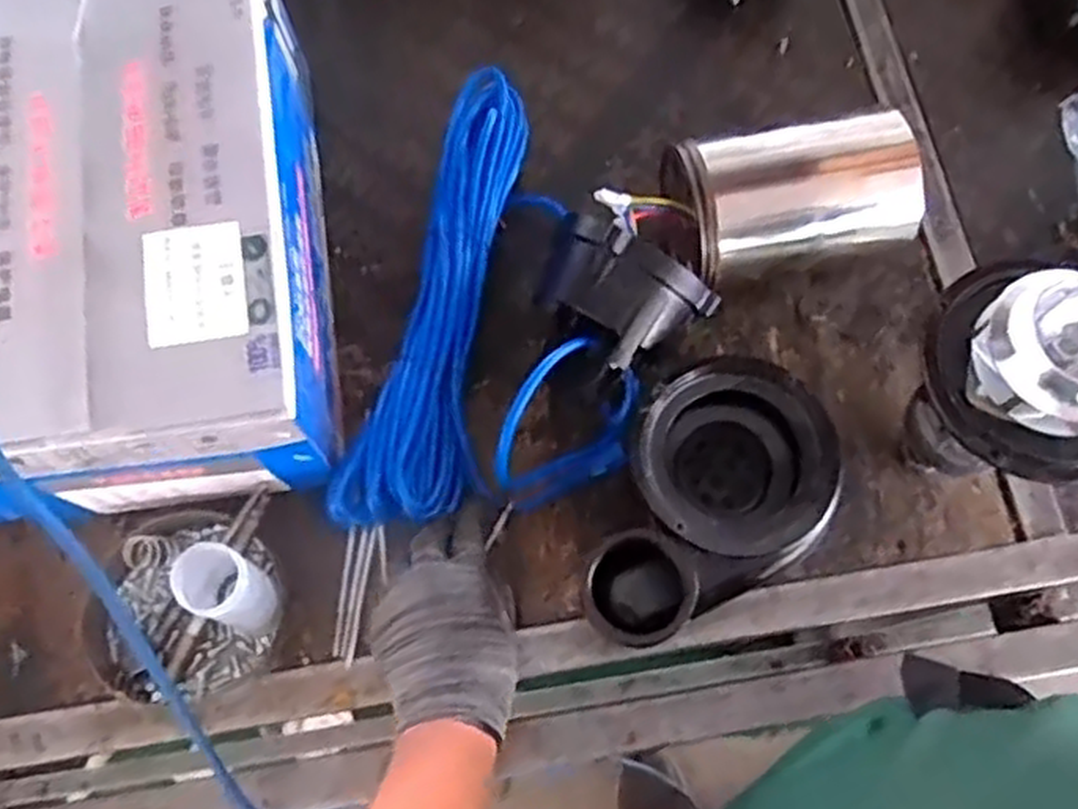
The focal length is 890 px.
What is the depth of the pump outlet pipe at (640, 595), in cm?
60.7
